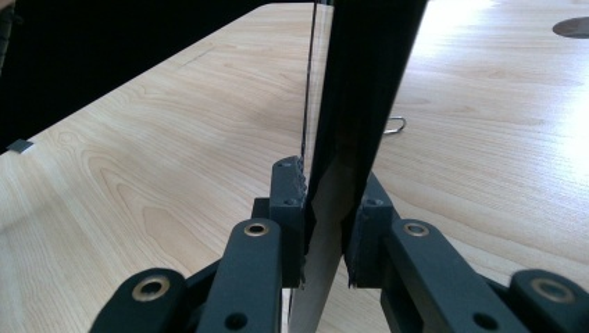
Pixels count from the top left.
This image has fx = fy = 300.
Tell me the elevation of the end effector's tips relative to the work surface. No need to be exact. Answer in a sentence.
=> The drop is 8 centimetres.
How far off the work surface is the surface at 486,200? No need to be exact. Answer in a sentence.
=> It's 0 centimetres up.
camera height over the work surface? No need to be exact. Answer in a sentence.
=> The camera is at 17 centimetres.
